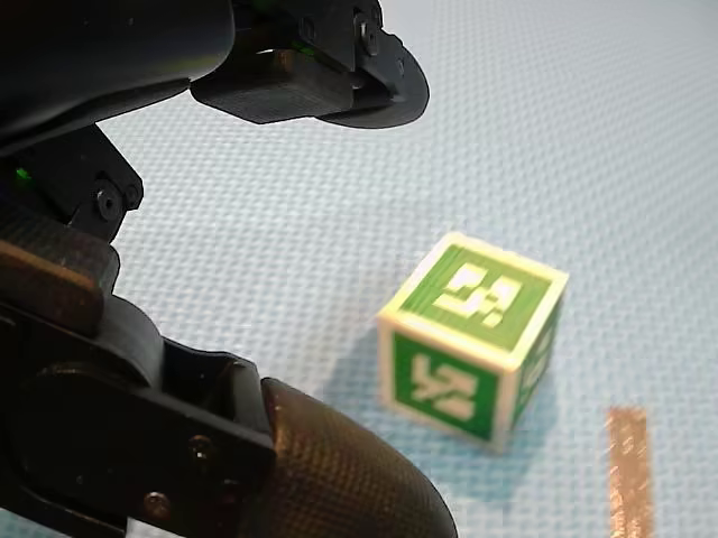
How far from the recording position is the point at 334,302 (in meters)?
0.22

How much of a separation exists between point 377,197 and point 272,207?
36 millimetres

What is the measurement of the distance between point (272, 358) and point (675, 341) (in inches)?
4.75

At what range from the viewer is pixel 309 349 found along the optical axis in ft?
0.69

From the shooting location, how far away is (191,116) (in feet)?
1.03

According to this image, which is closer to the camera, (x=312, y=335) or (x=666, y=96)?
(x=312, y=335)

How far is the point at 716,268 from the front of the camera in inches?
8.79

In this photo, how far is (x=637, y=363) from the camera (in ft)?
0.65

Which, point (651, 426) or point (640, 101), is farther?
point (640, 101)

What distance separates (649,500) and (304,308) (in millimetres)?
115

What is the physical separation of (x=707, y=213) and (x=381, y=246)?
0.423 ft

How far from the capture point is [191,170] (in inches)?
11.12

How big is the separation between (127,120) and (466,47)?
0.554 ft

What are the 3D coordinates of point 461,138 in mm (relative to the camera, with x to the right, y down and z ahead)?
(61, -66, 286)

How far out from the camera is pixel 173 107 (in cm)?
32.3

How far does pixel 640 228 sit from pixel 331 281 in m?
0.11

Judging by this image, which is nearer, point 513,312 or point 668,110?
point 513,312

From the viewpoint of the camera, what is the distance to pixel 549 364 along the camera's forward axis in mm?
200

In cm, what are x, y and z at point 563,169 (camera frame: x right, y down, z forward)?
(9.8, -5.2, 26.8)

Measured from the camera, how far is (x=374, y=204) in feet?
0.84

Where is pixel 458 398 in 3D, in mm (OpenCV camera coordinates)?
(35, 21, 172)
